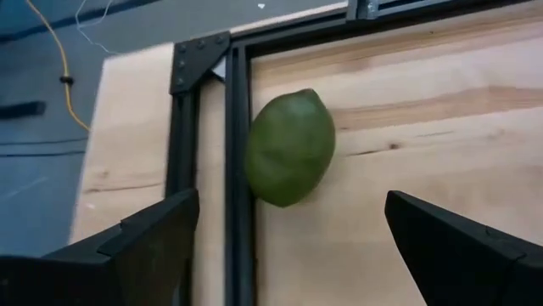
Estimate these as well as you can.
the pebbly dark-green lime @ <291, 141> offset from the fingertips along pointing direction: 82 mm
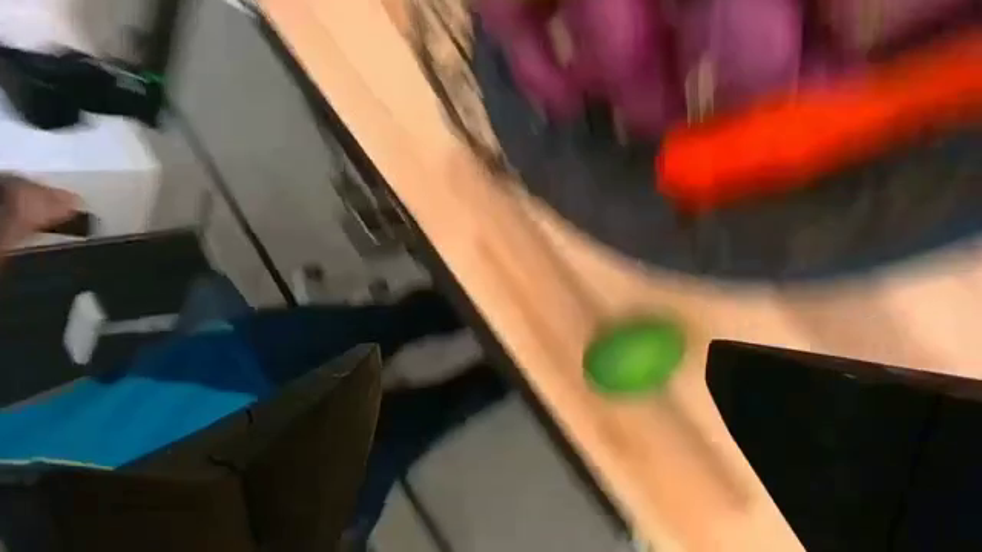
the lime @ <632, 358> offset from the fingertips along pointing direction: 172 mm
